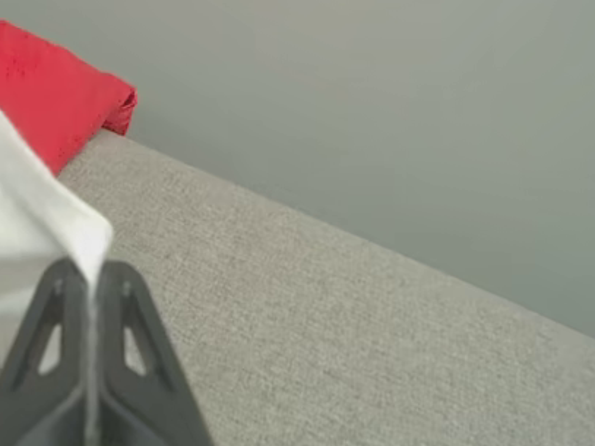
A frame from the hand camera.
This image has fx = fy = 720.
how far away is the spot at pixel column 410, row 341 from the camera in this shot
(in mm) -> 315 millimetres
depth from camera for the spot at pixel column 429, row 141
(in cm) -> 52.0 centimetres
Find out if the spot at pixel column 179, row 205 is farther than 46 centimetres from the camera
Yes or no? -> no
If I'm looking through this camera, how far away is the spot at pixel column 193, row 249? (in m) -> 0.297 metres
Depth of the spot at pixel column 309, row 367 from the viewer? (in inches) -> 10.9 inches
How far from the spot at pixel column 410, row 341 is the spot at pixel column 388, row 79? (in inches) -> 9.1 inches
